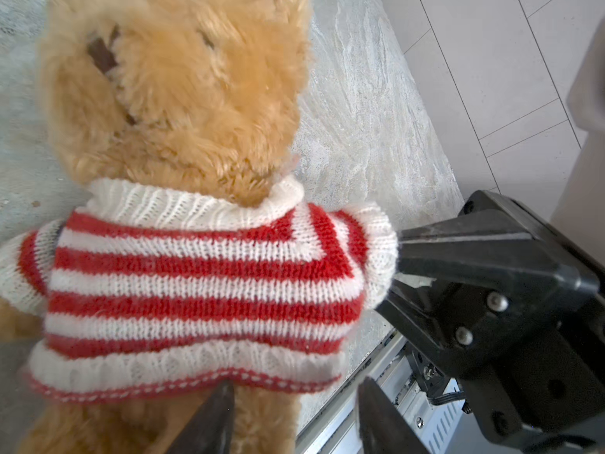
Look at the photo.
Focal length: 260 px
<question>Find the distance between the red-and-white striped sweater near (x=201, y=284) and the camera.
(A) 5.7 centimeters
(B) 22.8 centimeters
(C) 9.0 centimeters
(D) 14.3 centimeters</question>
<answer>(C) 9.0 centimeters</answer>
<question>The spot at pixel (x=46, y=66) vs the spot at pixel (x=44, y=201): is the first one farther from the camera?
(A) Yes
(B) No</question>
<answer>(B) No</answer>
<question>Checking: how far is the spot at pixel (x=235, y=221) from my camera right now?
(A) 5.5 centimeters
(B) 9.4 centimeters
(C) 3.2 centimeters</question>
<answer>(B) 9.4 centimeters</answer>
<question>I need to know if the spot at pixel (x=140, y=10) is closer than 3.5 centimeters to the camera.
(A) Yes
(B) No</question>
<answer>(B) No</answer>
<question>Taking depth into account, what's the distance between the spot at pixel (x=46, y=66) and the red-and-white striped sweater near (x=201, y=284)?
(A) 6.0 centimeters
(B) 8.7 centimeters
(C) 4.1 centimeters
(D) 2.8 centimeters</question>
<answer>(B) 8.7 centimeters</answer>
<question>Measure the straight-line distance from the spot at pixel (x=235, y=221) to the spot at pixel (x=140, y=10).
(A) 15.4 centimeters
(B) 7.0 centimeters</question>
<answer>(B) 7.0 centimeters</answer>
<question>How much distance separates the camera from the spot at pixel (x=162, y=377)?
(A) 41.4 centimeters
(B) 4.0 centimeters
(C) 19.0 centimeters
(D) 8.7 centimeters</question>
<answer>(D) 8.7 centimeters</answer>
<question>how far away is the spot at pixel (x=493, y=434) from the camera in this shot
(A) 6.1 centimeters
(B) 11.0 centimeters</question>
<answer>(B) 11.0 centimeters</answer>
